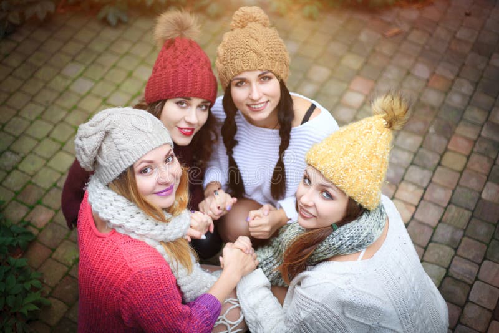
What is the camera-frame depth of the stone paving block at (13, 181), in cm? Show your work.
Edges: (24, 173), (10, 189)
True size across the view ≈ 24.9 cm
Apparent size = sqrt((24 - 10)^2 + (189 - 173)^2) = 21 px
Focal length ≈ 380 px
Distance from the camera = focal length * true size / apparent size = 380 * 24.9 / 21 = 450.6 cm
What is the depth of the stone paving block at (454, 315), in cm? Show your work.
Edges: (448, 301), (451, 329)
True size across the view ≈ 25.9 cm
Apparent size = sqrt((451 - 448)^2 + (329 - 301)^2) = 28 px
Distance from the camera = focal length * true size / apparent size = 380 * 25.9 / 28 = 351.5 cm
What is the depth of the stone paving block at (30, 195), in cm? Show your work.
Edges: (22, 202), (38, 186)
True size across the view ≈ 26.0 cm
Apparent size = sqrt((38 - 22)^2 + (202 - 186)^2) = 23 px
Distance from the camera = focal length * true size / apparent size = 380 * 26.0 / 23 = 429.6 cm
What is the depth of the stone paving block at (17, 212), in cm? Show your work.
Edges: (3, 203), (25, 215)
True size across the view ≈ 27.9 cm
Apparent size = sqrt((25 - 3)^2 + (215 - 203)^2) = 25 px
Distance from the camera = focal length * true size / apparent size = 380 * 27.9 / 25 = 424.1 cm
